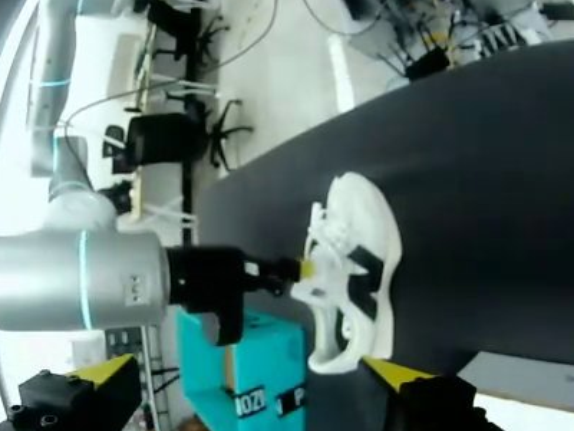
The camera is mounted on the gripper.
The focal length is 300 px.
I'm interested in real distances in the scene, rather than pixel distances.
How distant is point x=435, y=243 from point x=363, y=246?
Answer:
about 10.0 cm
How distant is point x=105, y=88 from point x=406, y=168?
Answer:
about 368.1 cm
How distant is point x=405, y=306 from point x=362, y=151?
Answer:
about 24.9 cm
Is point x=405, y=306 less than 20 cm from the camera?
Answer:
nope
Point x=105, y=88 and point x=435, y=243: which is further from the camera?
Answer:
point x=105, y=88
